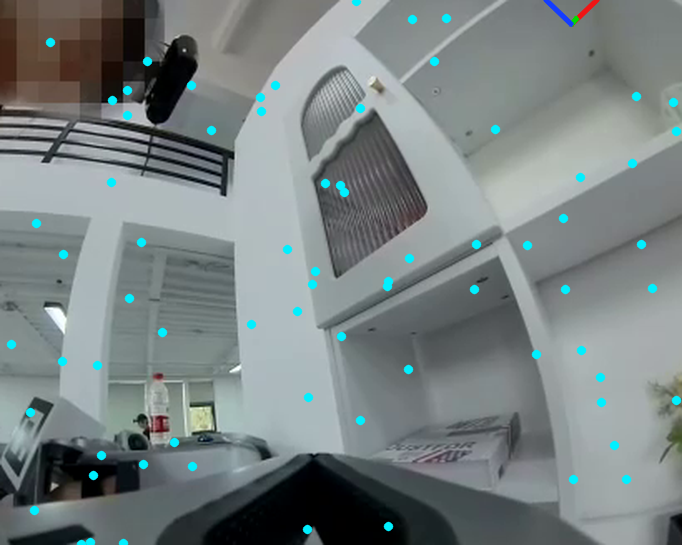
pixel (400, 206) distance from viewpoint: 348 millimeters
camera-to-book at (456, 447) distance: 269 millimeters
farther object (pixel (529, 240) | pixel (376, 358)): Pixel (376, 358)
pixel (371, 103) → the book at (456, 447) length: 553 millimeters
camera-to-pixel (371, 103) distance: 416 millimeters
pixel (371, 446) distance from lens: 345 millimeters
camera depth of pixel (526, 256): 294 millimeters
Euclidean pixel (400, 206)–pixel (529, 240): 168 millimeters
